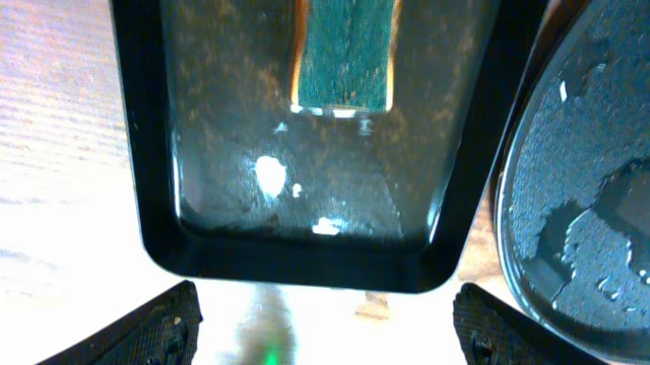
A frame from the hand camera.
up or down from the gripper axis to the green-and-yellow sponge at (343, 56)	up
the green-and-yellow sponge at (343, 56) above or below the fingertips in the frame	above
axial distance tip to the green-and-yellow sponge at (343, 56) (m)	0.099
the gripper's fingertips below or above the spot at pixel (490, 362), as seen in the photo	above
